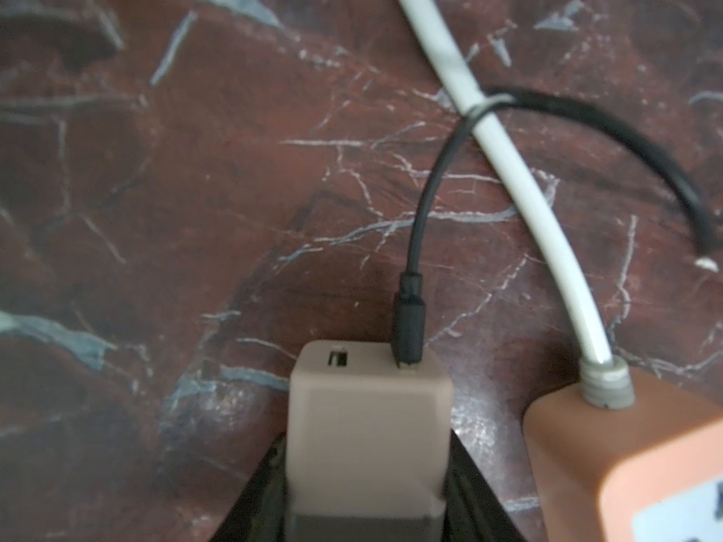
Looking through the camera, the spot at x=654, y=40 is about 10 cm away.
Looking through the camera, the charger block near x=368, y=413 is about 7 cm away.
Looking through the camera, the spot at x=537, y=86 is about 10 cm away.
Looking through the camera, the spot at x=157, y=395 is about 9 cm away.
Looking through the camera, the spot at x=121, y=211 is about 9 cm away.
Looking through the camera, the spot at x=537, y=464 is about 10 cm away.
